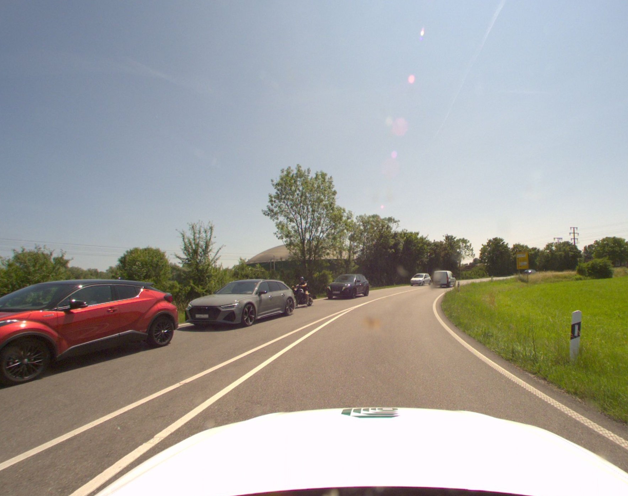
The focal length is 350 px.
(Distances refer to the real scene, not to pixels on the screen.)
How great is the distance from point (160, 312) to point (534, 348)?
25.5 ft

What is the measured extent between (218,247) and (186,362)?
1375 cm

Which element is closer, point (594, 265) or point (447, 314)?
point (447, 314)

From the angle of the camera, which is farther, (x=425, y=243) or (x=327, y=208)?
(x=425, y=243)

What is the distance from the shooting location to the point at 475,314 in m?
11.0

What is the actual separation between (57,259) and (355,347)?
1718cm

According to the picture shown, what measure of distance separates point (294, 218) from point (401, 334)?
20.8m

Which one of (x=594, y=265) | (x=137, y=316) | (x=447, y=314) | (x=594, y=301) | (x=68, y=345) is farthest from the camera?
(x=594, y=265)

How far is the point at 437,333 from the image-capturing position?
8.38 metres

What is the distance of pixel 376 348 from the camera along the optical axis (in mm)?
6995

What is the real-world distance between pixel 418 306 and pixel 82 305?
42.3 ft

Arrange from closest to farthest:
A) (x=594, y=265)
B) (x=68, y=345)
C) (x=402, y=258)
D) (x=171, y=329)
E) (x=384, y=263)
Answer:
1. (x=68, y=345)
2. (x=171, y=329)
3. (x=384, y=263)
4. (x=402, y=258)
5. (x=594, y=265)

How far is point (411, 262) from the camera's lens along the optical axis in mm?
48721

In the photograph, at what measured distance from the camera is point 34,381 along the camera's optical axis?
18.7ft

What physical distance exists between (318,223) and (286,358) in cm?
2054

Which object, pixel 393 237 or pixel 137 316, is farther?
pixel 393 237

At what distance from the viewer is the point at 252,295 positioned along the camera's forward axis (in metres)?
11.7

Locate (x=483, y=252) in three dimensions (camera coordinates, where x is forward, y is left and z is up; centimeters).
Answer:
(7446, -3889, -73)

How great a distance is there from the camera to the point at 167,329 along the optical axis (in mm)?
8441

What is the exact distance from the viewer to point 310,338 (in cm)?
858

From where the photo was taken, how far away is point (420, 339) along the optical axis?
25.5 feet

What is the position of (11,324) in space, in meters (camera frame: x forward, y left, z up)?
(5.77, 4.39, -1.15)

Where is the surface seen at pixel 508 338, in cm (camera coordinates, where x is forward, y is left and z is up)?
(663, -410, -186)
